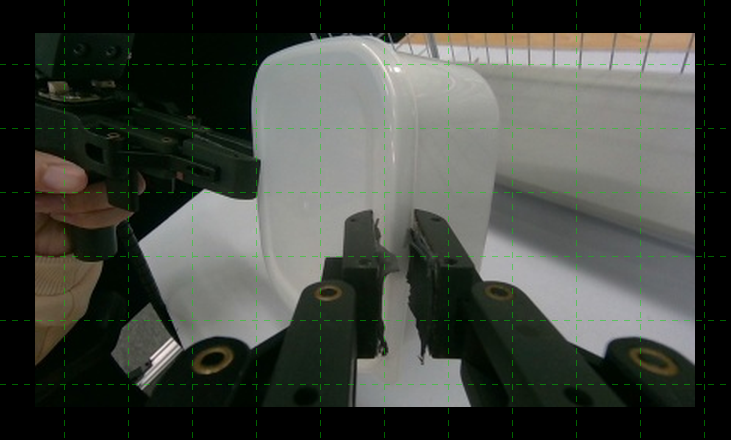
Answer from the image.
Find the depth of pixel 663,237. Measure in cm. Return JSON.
{"estimate_cm": 21.1}
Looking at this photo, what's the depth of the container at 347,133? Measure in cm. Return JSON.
{"estimate_cm": 13.5}
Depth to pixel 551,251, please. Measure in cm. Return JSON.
{"estimate_cm": 23.7}
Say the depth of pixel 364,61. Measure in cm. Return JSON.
{"estimate_cm": 10.9}
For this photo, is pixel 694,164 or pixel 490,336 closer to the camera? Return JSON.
{"estimate": "pixel 490,336"}
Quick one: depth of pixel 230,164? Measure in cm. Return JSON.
{"estimate_cm": 18.1}
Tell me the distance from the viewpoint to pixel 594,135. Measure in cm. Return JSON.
{"estimate_cm": 26.8}
